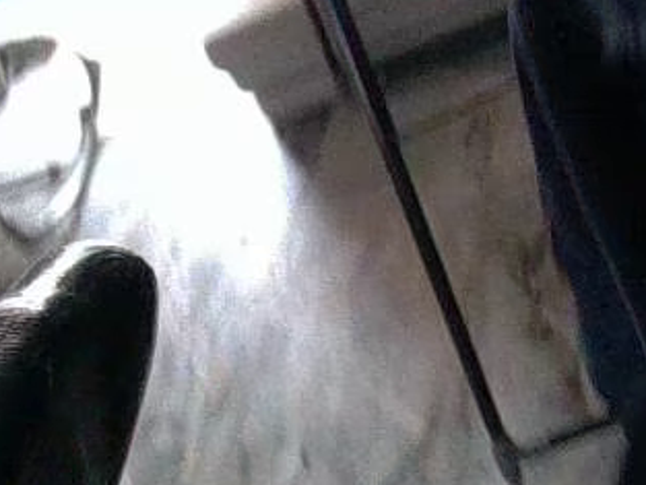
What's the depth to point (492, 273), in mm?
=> That's 1042 mm.
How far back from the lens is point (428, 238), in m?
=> Approximately 0.745 m.
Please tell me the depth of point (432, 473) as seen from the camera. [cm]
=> Maybe 88.0 cm.
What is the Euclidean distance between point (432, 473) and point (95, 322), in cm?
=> About 84.3 cm, straight-line.
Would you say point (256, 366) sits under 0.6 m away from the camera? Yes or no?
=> no
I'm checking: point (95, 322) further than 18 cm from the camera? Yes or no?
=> no
